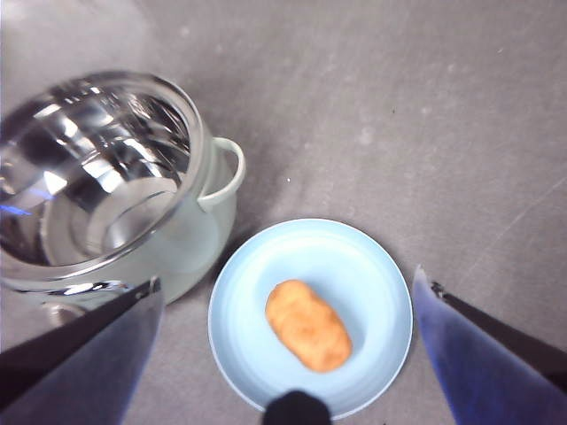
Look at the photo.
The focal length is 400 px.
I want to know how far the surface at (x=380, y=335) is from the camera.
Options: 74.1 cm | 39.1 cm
39.1 cm
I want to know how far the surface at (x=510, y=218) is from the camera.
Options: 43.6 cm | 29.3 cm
43.6 cm
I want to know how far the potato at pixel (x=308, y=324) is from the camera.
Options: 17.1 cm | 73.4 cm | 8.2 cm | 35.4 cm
35.4 cm
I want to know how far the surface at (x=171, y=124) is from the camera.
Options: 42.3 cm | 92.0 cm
42.3 cm
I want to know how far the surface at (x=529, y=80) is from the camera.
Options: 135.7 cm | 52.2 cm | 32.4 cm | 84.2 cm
52.2 cm
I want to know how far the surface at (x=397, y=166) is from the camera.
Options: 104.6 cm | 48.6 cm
48.6 cm
